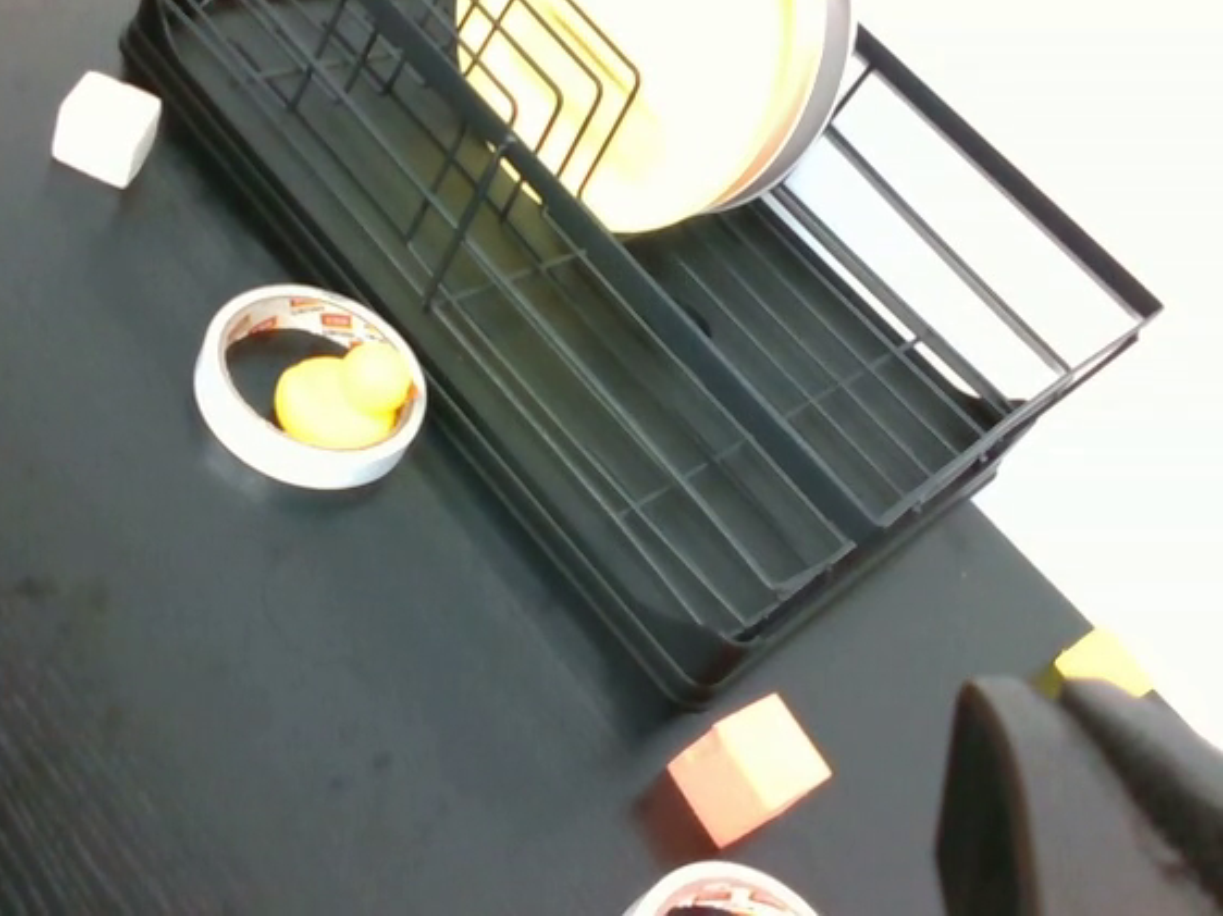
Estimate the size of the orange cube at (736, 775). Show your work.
Physical size ≈ 5.3 cm
Endpoints: (689, 807), (803, 731)
Size in the image = √((803 - 689)² + (807 - 731)²) = 137 px
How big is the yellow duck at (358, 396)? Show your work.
Physical size ≈ 5.4 cm
Endpoints: (277, 419), (409, 383)
Size in the image = √((409 - 277)² + (419 - 383)²) = 137 px
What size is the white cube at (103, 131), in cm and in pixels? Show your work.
Physical size ≈ 4.1 cm
Endpoints: (85, 171), (125, 86)
Size in the image = √((125 - 85)² + (171 - 86)²) = 94 px
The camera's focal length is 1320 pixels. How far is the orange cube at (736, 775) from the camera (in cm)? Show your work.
Depth = focal length × physical size / size in the image = 1320 × 5.3 / 137 = 51.1 cm
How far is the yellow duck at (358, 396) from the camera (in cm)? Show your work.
Depth = focal length × physical size / size in the image = 1320 × 5.4 / 137 = 52.0 cm
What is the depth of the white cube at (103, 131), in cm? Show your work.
Depth = focal length × physical size / size in the image = 1320 × 4.1 / 94 = 57.6 cm
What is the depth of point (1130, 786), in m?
0.095
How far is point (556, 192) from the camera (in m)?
0.495
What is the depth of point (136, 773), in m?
0.423
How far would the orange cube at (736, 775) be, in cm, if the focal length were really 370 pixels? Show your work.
Depth = focal length × physical size / size in the image = 370 × 5.3 / 137 = 14.3 cm
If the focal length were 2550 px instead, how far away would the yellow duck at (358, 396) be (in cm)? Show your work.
Depth = focal length × physical size / size in the image = 2550 × 5.4 / 137 = 100.5 cm
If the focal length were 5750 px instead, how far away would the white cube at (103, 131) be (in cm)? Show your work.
Depth = focal length × physical size / size in the image = 5750 × 4.1 / 94 = 250.8 cm
